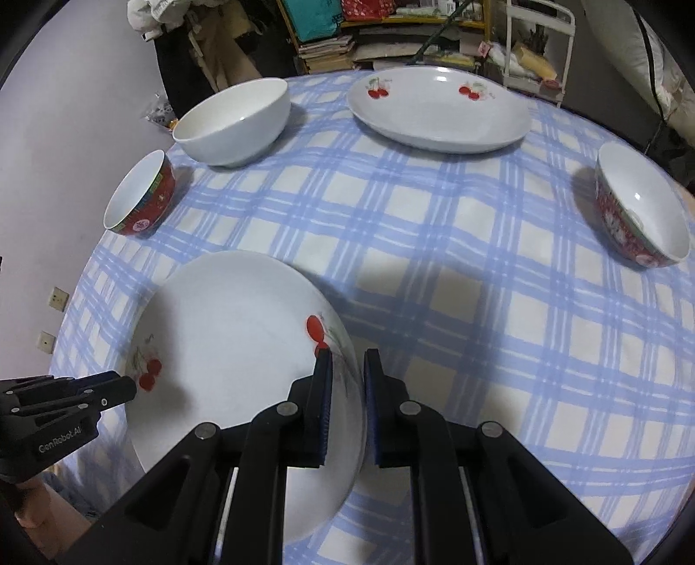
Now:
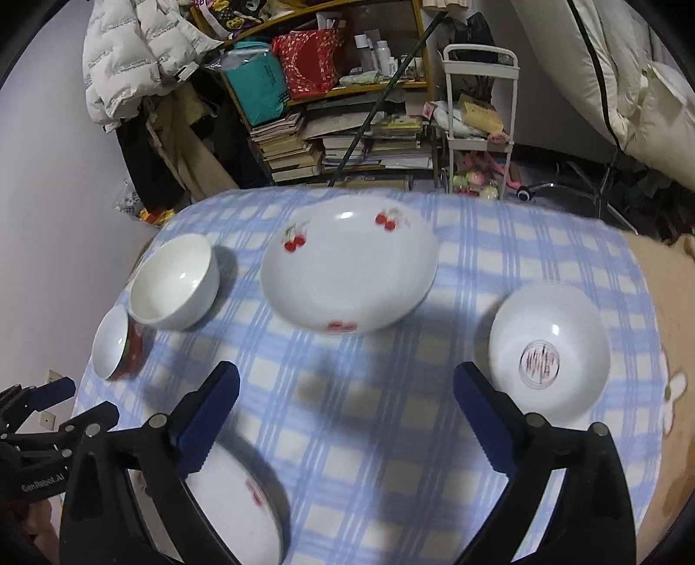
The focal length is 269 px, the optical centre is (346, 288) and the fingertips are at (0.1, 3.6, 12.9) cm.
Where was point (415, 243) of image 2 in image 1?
[503, 109]
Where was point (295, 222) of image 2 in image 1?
[378, 77]
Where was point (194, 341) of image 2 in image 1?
[245, 175]
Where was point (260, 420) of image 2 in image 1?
[338, 237]
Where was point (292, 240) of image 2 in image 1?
[375, 90]
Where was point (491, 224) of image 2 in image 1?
[565, 120]
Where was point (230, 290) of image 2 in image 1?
[297, 131]
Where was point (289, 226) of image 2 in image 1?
[373, 78]
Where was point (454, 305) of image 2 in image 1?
[546, 159]
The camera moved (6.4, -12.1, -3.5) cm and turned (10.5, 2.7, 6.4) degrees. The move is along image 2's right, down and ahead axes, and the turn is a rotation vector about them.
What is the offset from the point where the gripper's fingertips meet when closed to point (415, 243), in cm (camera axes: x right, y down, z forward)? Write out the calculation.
In image 1: (503, 109)
Lens distortion: too large to triangulate
Depth by eye ≈ 28.3 cm
Right of the camera ≈ 7.5 cm
Down from the camera ≈ -4.9 cm
From the fingertips = (right, down, depth) - fingertips = (7.5, -4.9, 28.3) - (0.1, 3.6, 12.9) = (7.4, -8.5, 15.4) cm
Would closing now pinch that exact spot? no
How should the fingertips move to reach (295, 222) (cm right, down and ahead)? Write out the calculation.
In image 1: (378, 77)
Lens distortion: too large to triangulate
Depth by eye ≈ 31.8 cm
Right of the camera ≈ -6.3 cm
Down from the camera ≈ -8.1 cm
From the fingertips = (right, down, depth) - fingertips = (-6.3, -8.1, 31.8) - (0.1, 3.6, 12.9) = (-6.4, -11.7, 18.9) cm
Would closing now pinch that exact spot? no
